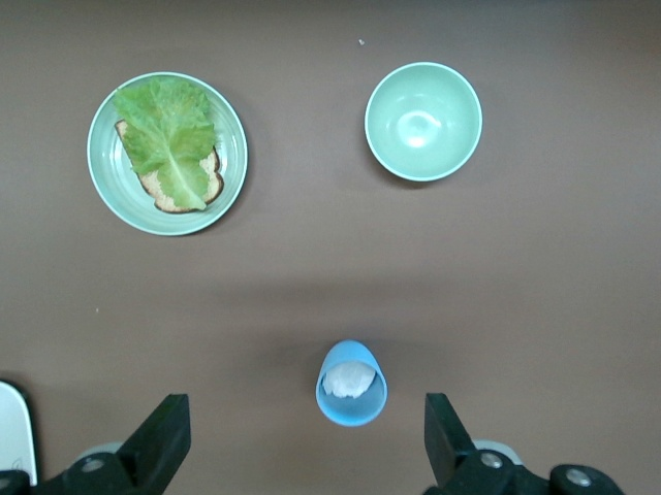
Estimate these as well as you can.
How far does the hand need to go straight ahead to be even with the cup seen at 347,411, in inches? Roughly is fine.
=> approx. 12 in
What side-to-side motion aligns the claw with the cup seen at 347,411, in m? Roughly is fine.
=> 0.03 m right
